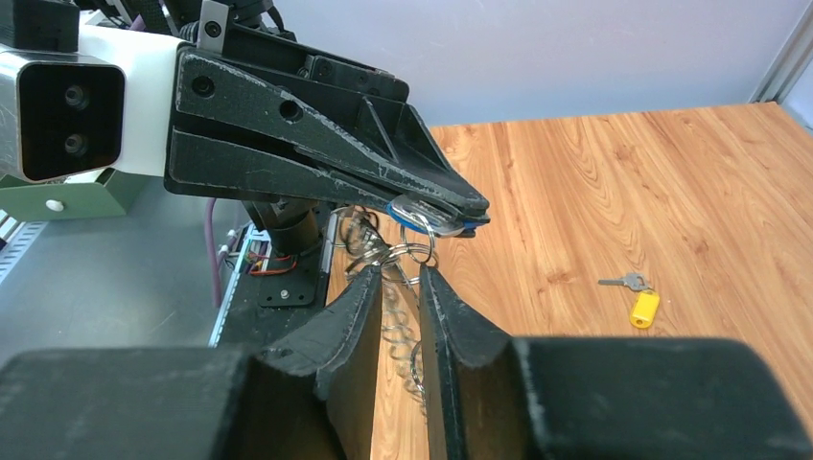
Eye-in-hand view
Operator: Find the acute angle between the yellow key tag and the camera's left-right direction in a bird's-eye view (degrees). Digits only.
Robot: 55
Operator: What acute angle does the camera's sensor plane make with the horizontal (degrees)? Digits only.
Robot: 41
